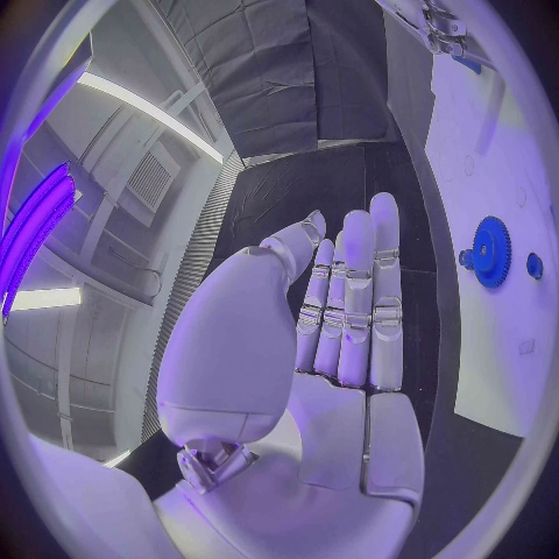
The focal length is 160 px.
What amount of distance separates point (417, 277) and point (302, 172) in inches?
33.72

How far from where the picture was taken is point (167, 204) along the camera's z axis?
1531 mm

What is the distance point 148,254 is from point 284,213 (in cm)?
152.6

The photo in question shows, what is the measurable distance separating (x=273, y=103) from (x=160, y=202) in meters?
1.511

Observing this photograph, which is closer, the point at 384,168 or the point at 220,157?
the point at 384,168

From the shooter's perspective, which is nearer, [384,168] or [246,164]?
[384,168]

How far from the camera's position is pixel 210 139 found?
6.755 ft

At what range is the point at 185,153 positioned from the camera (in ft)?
5.381

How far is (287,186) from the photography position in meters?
0.995

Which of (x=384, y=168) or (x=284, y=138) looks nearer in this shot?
(x=384, y=168)

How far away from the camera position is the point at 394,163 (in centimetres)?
72.5

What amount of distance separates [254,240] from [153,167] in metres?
1.552

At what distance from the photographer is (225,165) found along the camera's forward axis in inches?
62.46

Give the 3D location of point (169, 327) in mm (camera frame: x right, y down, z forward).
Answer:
(-885, 292, 1043)

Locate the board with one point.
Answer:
[502,174]

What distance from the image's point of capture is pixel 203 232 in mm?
1256

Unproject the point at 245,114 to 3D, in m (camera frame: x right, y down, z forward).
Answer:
(-0.270, -0.972, 0.898)

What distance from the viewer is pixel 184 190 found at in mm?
1633
